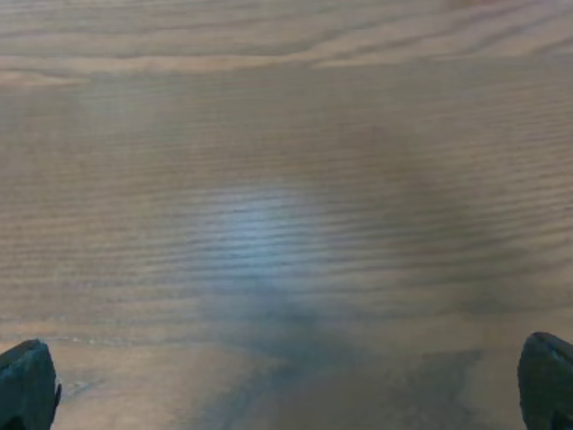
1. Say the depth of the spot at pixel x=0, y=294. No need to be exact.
I'd say 21cm.
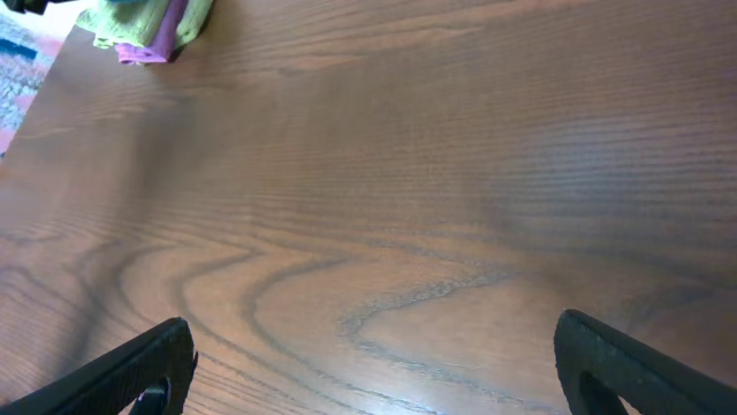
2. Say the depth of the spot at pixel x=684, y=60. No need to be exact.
I'd say 20cm.
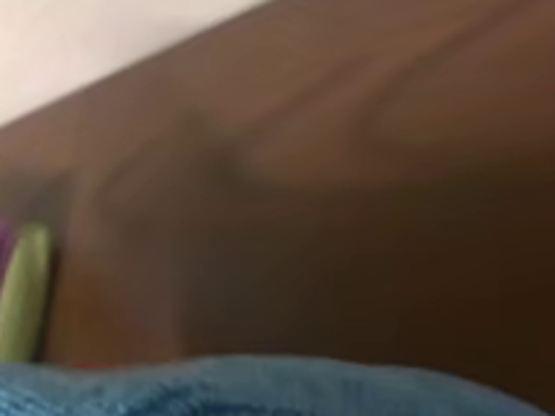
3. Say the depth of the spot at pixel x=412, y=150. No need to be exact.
I'd say 38cm.
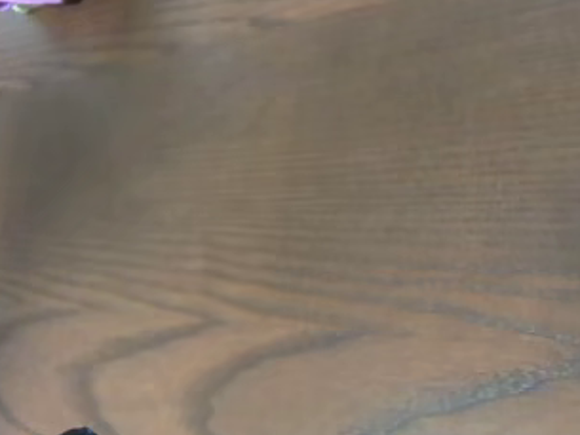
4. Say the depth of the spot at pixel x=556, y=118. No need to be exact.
I'd say 24cm.
